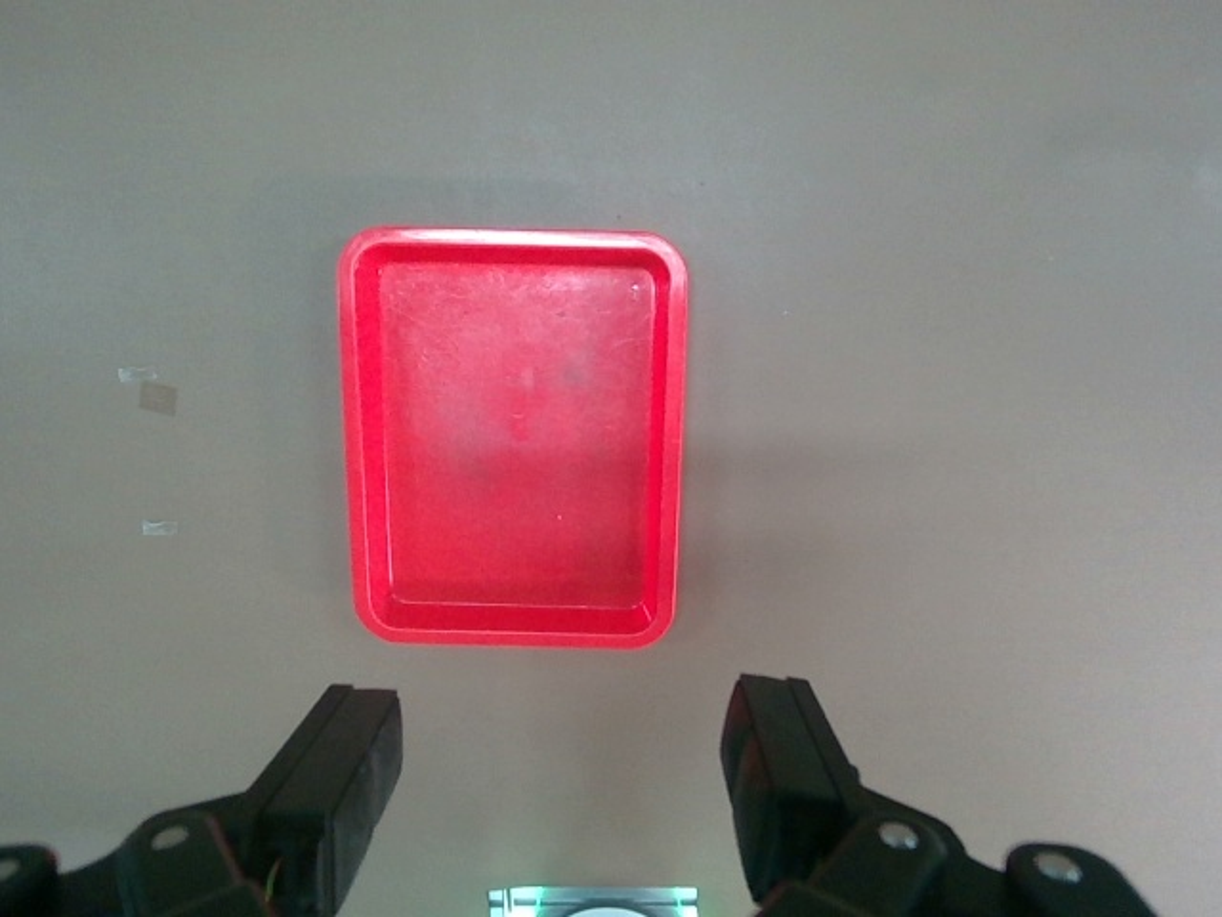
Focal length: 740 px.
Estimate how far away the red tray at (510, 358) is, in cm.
59.1
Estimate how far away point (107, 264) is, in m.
0.582
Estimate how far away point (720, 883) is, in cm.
69.4
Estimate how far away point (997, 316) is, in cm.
58.4
